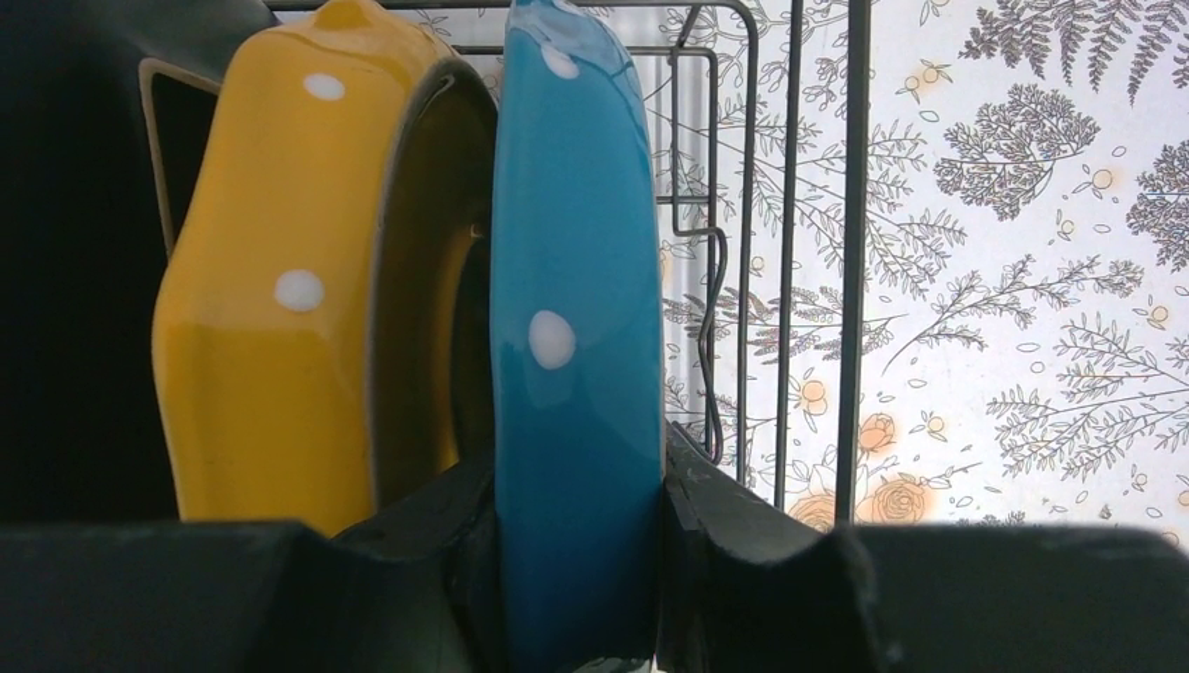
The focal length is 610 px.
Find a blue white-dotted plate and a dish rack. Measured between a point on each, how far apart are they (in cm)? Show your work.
Blue white-dotted plate: at (575, 265), depth: about 8.7 cm
Dish rack: at (707, 234), depth: about 27.4 cm
Gap across the image: about 6.5 cm
Depth gap = 27.4 - 8.7 = 18.7 cm
Distance = sqrt(gap across the image^2 + depth gap^2) = sqrt(6.5^2 + 18.7^2) = 19.8 cm
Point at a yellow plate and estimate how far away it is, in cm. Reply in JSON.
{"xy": [324, 356], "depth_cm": 9.1}
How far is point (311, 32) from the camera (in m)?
0.10
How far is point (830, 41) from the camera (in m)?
0.27
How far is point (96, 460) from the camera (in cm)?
10.1
